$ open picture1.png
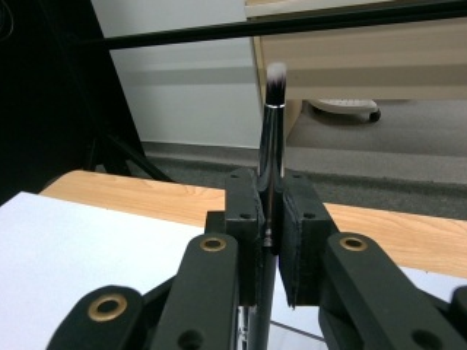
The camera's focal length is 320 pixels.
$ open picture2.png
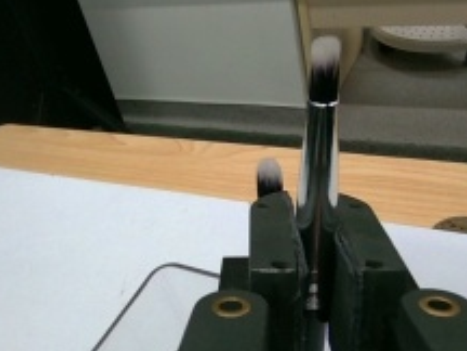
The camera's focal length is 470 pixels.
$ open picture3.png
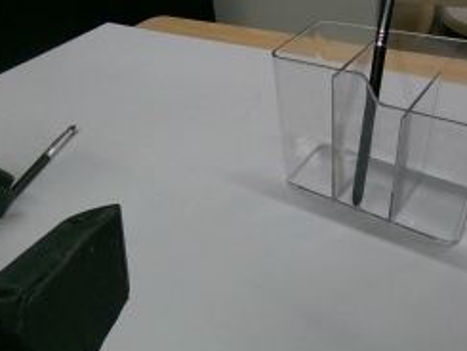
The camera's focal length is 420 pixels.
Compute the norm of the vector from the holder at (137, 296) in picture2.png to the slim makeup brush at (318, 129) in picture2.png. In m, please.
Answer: about 0.10m
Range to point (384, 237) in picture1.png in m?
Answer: about 0.35m
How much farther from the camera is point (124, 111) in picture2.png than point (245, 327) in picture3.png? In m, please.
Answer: 1.61m
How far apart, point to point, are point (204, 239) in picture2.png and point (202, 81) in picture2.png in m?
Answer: about 1.34m
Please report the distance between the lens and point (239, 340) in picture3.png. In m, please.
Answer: about 0.22m
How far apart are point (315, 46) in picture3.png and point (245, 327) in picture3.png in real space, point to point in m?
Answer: about 0.18m
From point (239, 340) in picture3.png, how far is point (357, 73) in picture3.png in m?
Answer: about 0.15m
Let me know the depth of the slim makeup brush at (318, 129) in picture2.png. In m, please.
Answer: about 0.09m
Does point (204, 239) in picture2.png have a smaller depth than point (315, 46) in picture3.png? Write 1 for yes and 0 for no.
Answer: 0
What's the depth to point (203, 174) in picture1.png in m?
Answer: about 1.58m
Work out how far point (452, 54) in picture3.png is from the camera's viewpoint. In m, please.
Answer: about 0.23m
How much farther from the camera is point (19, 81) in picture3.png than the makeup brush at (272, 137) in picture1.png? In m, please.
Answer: 0.45m
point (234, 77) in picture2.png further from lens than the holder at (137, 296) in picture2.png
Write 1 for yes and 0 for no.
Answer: 1
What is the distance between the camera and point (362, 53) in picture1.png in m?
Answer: about 1.16m
